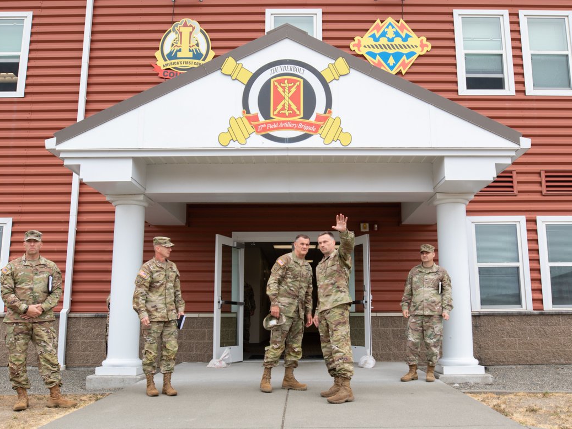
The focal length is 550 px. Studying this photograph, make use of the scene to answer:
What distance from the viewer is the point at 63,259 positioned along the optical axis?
9694 mm

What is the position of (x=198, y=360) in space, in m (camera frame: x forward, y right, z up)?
(9.43, -1.51, -2.53)

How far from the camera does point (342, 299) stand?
231 inches

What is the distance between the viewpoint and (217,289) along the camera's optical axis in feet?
30.1

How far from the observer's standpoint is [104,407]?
18.7 ft

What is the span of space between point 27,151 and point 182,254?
3.44 meters

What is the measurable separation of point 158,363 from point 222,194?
340cm

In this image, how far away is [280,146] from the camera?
6923mm

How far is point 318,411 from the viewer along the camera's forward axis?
5.32 metres

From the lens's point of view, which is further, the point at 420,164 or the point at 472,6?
the point at 472,6

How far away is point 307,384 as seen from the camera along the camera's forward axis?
693 centimetres

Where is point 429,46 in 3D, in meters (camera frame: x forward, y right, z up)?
(10.20, 2.69, 3.15)

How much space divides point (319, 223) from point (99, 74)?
4.99 m

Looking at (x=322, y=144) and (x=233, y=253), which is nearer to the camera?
(x=322, y=144)

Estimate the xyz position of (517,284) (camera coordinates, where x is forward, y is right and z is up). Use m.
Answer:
(9.63, 4.10, -1.24)

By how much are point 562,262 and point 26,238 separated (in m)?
8.63

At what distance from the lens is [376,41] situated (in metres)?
10.2

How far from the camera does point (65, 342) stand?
30.6 feet

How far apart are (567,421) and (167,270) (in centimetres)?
448

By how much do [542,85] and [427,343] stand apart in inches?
236
